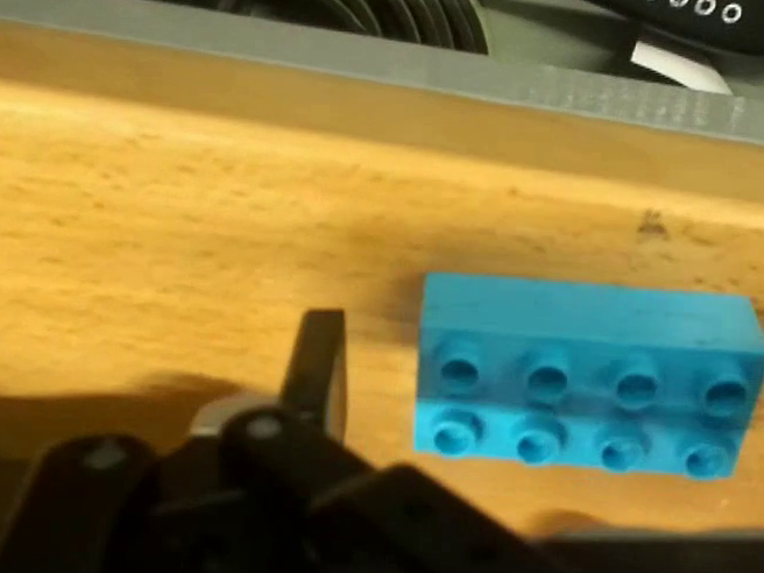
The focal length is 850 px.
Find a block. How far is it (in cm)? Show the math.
Pixel: (580, 374)
Endpoints: (418, 363), (759, 390)
Size in pixels = √((759 - 418)² + (390 - 363)²) = 342 px
True size ≈ 6.6 cm
Depth = focal length · true size / size in pixels = 850 · 6.6 / 342 = 16.4 cm
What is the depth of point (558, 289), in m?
0.18
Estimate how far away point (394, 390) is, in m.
0.20
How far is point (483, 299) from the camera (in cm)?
17.2
